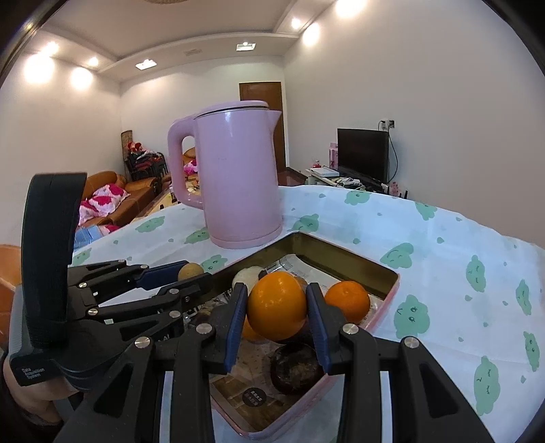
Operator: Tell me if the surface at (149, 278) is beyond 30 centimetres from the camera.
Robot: no
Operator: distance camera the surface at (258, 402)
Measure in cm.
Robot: It's roughly 12.4 centimetres from the lens.
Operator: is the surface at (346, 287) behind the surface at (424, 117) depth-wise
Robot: no
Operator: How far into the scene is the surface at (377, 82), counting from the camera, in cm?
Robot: Roughly 134.7 centimetres from the viewpoint.
